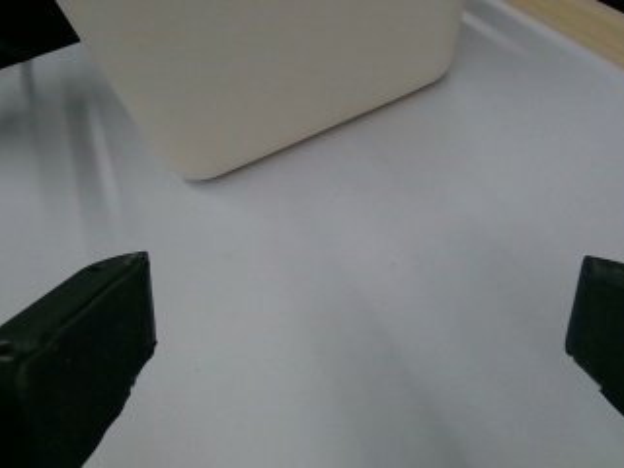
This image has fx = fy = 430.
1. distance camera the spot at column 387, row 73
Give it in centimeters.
30.1 centimeters
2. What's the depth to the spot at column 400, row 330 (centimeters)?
22.7 centimeters
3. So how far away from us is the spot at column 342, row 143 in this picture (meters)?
0.318 meters
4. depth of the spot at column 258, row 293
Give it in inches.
10.0 inches
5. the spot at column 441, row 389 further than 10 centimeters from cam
yep
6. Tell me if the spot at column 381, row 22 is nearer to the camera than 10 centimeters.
nope
